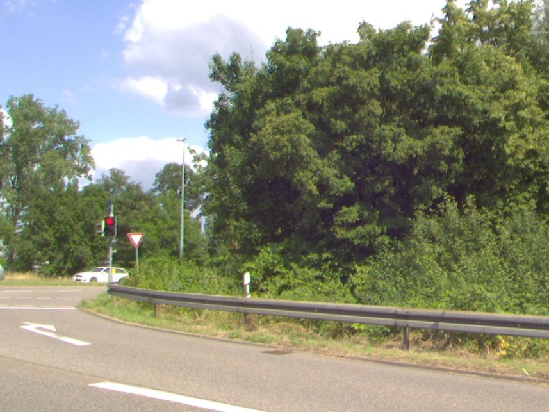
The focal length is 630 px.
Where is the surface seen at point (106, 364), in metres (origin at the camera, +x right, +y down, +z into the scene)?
(-2.31, 2.13, 9.13)

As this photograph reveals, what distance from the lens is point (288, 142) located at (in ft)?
70.1

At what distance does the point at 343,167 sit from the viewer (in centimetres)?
2176

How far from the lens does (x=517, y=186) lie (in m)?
23.1

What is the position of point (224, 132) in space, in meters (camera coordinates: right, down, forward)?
(-2.29, -3.36, 31.19)

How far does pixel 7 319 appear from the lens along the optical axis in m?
15.6

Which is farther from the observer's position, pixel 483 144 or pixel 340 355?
pixel 483 144

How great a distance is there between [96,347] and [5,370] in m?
2.61

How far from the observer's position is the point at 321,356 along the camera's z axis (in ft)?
33.8

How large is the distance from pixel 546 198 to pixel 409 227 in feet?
19.4

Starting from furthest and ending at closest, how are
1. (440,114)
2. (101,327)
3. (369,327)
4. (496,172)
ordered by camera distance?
(496,172)
(440,114)
(101,327)
(369,327)

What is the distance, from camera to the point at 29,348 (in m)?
10.6

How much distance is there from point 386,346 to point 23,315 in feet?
34.5

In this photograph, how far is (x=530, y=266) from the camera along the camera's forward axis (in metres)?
16.1

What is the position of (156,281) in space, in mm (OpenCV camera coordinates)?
(-3255, 2066, 18439)

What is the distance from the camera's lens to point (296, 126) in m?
21.0

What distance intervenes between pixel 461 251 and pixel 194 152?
31792 mm

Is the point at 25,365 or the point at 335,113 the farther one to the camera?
the point at 335,113

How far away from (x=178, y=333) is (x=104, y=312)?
5365mm

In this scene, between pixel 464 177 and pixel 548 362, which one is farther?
pixel 464 177

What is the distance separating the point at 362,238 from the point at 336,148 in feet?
16.6

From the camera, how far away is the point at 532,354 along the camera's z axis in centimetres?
910

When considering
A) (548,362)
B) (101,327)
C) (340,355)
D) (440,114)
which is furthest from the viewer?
(440,114)
